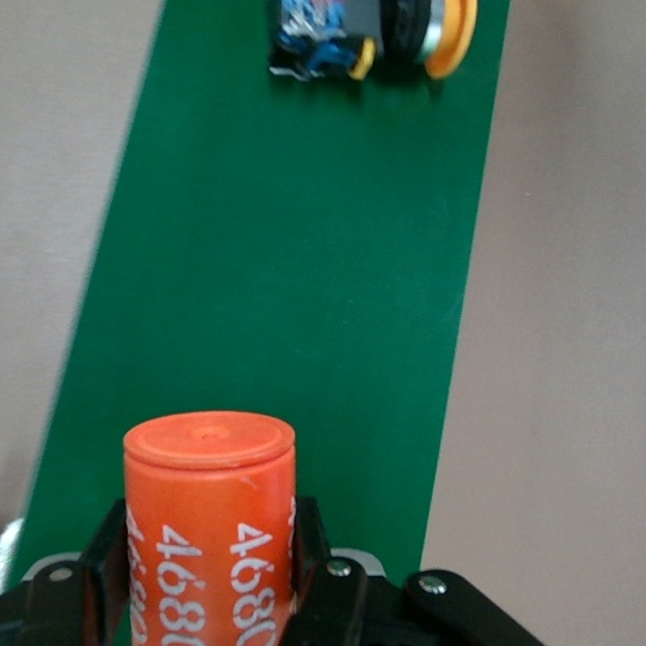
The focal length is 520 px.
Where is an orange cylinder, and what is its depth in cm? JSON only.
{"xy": [207, 520], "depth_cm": 12.0}
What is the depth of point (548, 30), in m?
0.336
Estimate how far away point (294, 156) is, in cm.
20.8
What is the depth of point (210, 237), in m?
0.198
